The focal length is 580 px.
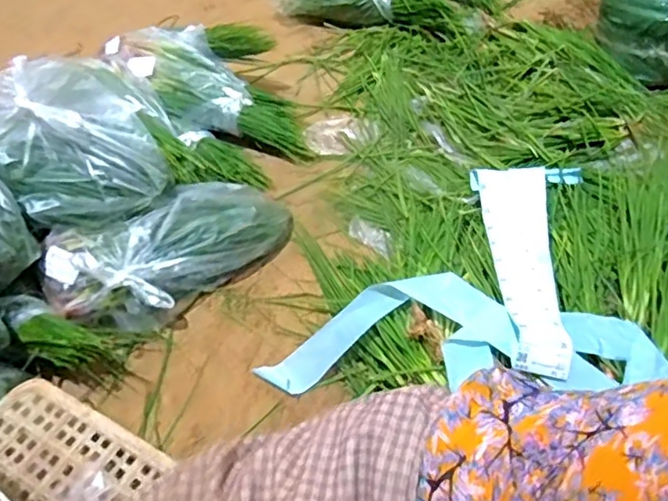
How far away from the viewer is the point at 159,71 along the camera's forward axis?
4.643ft

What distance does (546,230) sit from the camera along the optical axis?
3.326 feet

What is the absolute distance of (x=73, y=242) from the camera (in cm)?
109.1

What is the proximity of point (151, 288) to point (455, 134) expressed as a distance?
0.718 metres

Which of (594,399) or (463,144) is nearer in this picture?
(594,399)

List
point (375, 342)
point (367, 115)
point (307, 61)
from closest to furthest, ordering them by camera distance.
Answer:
point (375, 342), point (367, 115), point (307, 61)

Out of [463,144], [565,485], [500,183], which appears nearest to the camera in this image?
[565,485]

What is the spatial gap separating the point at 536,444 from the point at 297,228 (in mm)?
1019

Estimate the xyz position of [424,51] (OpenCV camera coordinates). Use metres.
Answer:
(0.247, -0.540, 1.511)

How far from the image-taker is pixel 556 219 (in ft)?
3.468

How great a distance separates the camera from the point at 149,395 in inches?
41.39

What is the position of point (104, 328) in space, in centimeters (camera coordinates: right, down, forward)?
(-38.5, 13.0, 106.4)

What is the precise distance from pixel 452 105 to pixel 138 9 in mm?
1163

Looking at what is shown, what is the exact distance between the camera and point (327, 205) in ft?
4.090

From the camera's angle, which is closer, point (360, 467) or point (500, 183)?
point (360, 467)

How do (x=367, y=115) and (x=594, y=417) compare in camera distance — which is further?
(x=367, y=115)

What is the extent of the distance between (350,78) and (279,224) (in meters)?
0.534

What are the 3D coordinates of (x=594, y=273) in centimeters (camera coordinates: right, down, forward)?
(46.2, 4.2, 98.1)

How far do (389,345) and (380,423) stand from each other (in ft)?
2.197

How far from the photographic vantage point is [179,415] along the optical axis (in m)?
1.010

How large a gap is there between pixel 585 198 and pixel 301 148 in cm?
63.7

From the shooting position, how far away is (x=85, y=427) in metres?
0.842

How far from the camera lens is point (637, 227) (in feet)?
3.262
